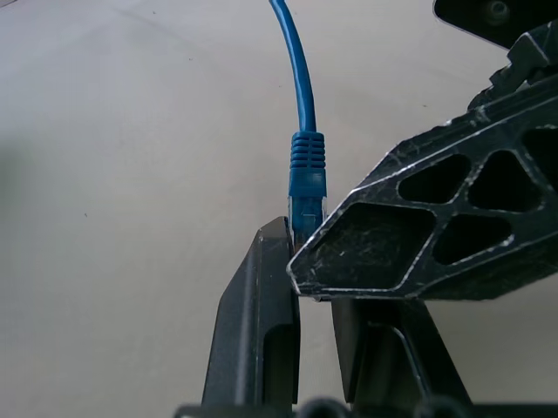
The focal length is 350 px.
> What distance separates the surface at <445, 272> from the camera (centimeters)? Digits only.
5.7
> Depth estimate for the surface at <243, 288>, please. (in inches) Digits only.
2.8
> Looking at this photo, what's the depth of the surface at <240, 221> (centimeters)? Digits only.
14.1
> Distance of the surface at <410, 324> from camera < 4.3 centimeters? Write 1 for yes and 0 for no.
0
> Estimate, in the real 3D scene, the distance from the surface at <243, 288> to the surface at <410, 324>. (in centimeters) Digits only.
3.3
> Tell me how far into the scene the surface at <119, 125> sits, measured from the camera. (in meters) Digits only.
0.166
